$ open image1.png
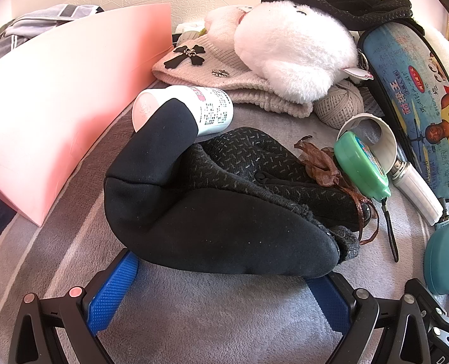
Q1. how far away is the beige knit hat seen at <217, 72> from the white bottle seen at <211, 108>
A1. Roughly 6.6 centimetres in a straight line.

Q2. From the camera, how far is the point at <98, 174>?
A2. Depth: 11.4 centimetres.

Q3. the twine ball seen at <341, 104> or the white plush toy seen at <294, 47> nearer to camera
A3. That would be the white plush toy.

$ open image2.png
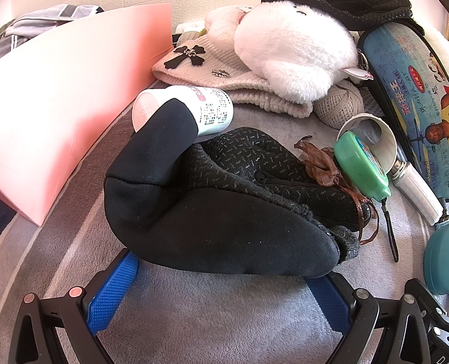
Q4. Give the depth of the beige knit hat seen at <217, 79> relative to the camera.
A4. Looks like 14.1 centimetres.

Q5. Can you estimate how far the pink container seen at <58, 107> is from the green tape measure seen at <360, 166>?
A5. About 17.7 centimetres.

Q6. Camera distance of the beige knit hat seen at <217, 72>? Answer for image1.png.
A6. Looks like 14.5 centimetres.

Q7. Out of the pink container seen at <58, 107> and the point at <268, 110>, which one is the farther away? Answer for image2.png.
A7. I'd go with the point at <268, 110>.

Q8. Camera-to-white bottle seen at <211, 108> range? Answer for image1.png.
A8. That's 10.2 centimetres.

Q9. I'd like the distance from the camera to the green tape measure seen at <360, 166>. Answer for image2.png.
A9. 8.6 centimetres.

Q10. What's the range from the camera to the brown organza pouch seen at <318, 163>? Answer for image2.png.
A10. 9.3 centimetres, roughly.

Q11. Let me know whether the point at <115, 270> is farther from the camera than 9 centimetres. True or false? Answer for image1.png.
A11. False.

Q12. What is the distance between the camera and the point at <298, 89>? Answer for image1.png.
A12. It's 10.8 centimetres away.

